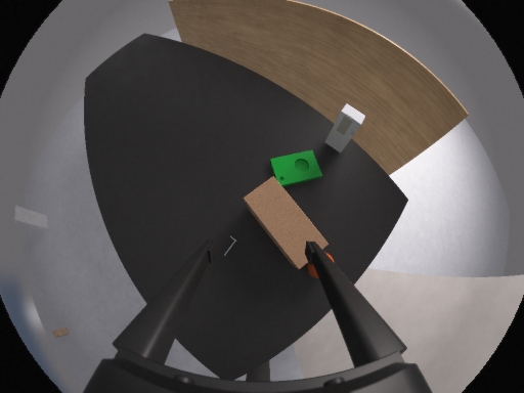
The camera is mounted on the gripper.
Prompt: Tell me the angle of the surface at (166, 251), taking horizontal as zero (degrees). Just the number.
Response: 0

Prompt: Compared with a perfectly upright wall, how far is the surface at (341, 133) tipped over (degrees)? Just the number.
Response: 0

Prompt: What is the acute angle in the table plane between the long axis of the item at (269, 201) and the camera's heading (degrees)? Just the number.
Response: 35

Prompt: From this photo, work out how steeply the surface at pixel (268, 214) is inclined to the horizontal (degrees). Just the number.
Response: 0

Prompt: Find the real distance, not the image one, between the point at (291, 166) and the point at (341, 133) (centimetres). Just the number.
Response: 11

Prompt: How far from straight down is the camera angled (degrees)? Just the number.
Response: 16

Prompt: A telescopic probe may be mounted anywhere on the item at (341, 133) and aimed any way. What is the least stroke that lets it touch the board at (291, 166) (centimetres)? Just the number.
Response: 4

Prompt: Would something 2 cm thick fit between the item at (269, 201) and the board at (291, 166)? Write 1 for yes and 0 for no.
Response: 0

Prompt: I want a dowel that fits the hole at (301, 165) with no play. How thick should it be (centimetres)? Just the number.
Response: 3

